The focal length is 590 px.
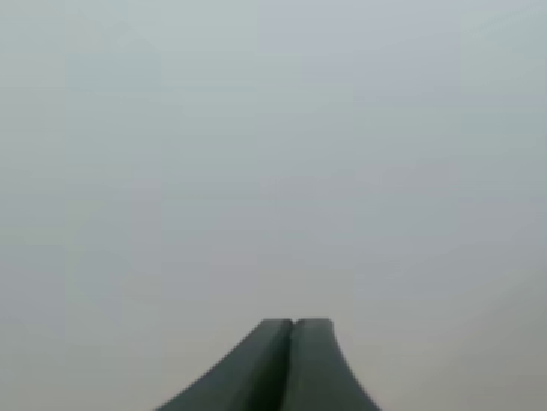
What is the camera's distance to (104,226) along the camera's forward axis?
50.1cm

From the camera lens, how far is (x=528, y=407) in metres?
0.46

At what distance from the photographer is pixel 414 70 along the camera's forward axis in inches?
18.72

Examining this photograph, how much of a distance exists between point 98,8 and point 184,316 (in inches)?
10.32

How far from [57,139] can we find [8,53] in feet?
0.26

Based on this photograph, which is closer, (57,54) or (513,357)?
(513,357)

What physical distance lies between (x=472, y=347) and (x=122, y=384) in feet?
0.95

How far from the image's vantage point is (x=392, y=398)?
1.551 feet

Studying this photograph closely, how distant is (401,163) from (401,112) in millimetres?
42

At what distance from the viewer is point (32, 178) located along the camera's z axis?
509mm

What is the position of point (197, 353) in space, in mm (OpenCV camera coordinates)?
(-61, 121, 492)

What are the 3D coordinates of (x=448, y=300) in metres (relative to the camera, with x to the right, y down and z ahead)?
(0.145, 0.078, 0.468)

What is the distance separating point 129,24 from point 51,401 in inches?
12.39

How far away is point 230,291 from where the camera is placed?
489mm

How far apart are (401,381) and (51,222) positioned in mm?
315

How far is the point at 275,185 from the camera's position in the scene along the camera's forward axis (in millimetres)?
486

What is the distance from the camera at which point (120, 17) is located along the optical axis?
50.5 cm

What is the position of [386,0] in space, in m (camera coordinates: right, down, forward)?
(0.094, -0.170, 0.480)

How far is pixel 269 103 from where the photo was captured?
0.49 m
